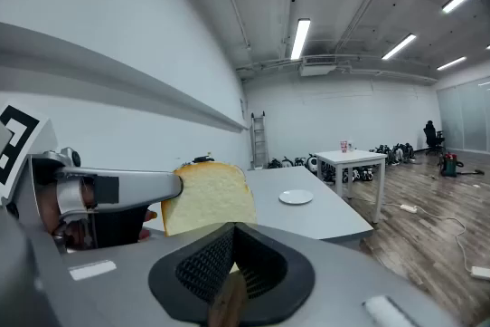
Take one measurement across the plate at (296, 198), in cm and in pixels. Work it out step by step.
Actual span ≈ 15.4 cm
Edge pixels: (278, 197), (313, 197)
Span in pixels = 313 − 278 = 35 px
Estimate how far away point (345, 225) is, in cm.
31.4
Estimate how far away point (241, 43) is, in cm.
237.9
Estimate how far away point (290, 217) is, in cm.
43.6
